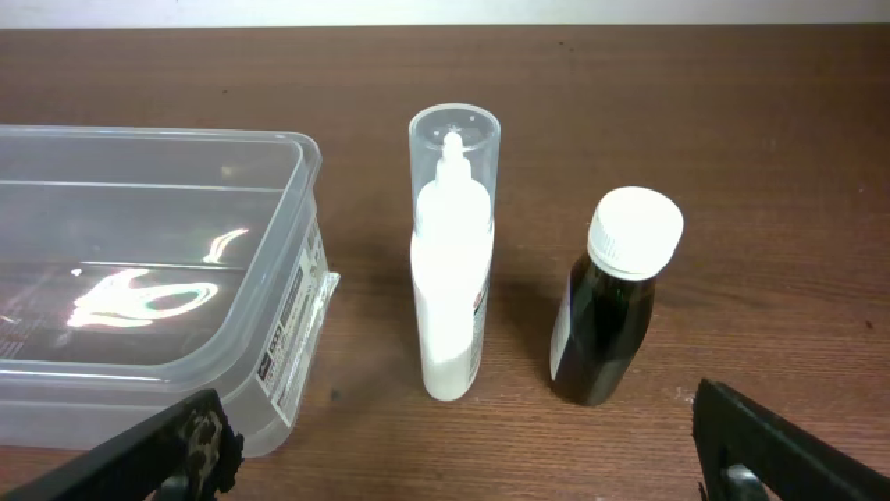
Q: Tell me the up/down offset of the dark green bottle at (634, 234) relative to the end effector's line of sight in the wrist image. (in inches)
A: Up 0.5 inches.
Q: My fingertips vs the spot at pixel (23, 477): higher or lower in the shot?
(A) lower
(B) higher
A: B
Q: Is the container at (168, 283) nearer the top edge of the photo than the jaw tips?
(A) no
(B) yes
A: B
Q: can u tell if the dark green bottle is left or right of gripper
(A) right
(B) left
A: A
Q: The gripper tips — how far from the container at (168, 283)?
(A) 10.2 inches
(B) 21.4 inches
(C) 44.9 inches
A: A
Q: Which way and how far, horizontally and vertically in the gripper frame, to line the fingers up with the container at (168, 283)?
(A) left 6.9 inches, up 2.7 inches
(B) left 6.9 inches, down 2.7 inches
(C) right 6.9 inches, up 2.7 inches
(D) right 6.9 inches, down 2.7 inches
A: B
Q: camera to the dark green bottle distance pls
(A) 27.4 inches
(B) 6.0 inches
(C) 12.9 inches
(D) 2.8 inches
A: B
